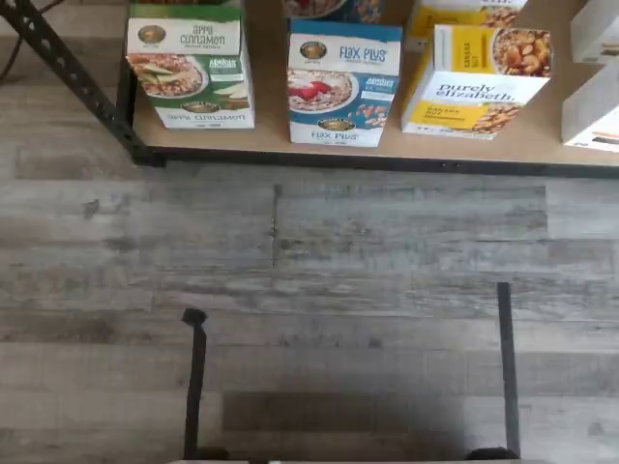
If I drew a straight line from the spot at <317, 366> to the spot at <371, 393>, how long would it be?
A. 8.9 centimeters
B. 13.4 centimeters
A.
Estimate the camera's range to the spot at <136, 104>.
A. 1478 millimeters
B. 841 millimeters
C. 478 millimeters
B.
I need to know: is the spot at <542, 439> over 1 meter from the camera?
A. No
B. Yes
A.
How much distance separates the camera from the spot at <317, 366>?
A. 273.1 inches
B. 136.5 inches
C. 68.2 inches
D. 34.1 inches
D.
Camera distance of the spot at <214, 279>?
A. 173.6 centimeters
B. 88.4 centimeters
B.
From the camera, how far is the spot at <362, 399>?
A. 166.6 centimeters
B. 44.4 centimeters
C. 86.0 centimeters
C.
